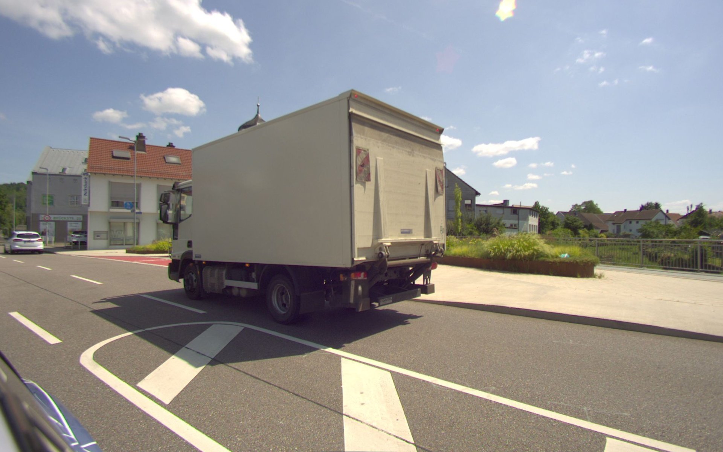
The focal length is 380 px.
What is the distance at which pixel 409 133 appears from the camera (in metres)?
4.26

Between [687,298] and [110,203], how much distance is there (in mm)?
35066

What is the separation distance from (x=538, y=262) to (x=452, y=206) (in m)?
7.17

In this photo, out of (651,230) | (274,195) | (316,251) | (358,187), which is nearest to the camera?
(358,187)

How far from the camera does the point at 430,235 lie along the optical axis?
175 inches

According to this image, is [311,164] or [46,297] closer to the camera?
[311,164]

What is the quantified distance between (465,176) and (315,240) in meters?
2.33

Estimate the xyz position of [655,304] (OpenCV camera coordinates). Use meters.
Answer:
(5.07, 1.32, 6.35)

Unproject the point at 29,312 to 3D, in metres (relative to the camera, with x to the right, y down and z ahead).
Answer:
(-5.92, 1.54, 6.82)

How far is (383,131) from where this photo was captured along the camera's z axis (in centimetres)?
436

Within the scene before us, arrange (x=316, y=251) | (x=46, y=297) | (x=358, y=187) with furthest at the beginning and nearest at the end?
(x=46, y=297) → (x=316, y=251) → (x=358, y=187)

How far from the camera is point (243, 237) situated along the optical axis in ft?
20.3

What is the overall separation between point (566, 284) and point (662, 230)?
275 feet

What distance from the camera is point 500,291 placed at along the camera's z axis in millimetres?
7914

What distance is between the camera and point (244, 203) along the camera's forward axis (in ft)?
20.3

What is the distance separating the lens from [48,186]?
46.2m

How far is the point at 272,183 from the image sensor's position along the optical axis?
5671 mm

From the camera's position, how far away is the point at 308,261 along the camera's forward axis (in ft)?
16.9

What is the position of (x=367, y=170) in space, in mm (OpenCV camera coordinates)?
(142, -633, 4460)

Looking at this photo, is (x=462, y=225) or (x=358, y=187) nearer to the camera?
(x=358, y=187)

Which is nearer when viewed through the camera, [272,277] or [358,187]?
[358,187]

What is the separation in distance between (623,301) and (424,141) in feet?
16.5

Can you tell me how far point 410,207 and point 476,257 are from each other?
184 centimetres
